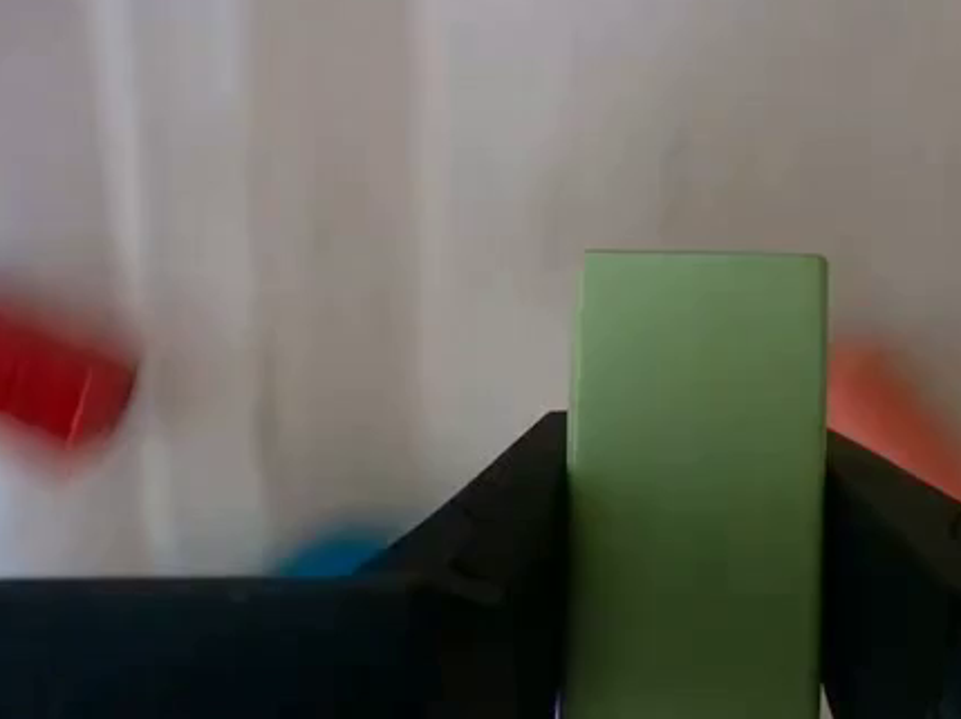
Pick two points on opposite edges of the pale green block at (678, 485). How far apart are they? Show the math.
Real size ≈ 2.8 cm
Opposite edges: (573, 484), (822, 488)
Size in the image = √((822 - 573)² + (488 - 484)²) = 249 px
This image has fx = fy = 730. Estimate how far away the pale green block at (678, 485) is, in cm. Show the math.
Distance from the camera = focal length × real size / size in the image = 730 × 2.8 / 249 = 8.2 cm
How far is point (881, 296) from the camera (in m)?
0.207
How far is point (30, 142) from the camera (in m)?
0.213
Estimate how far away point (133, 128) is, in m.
0.210
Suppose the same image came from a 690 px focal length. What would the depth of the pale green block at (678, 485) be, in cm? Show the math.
Distance from the camera = focal length × real size / size in the image = 690 × 2.8 / 249 = 7.8 cm
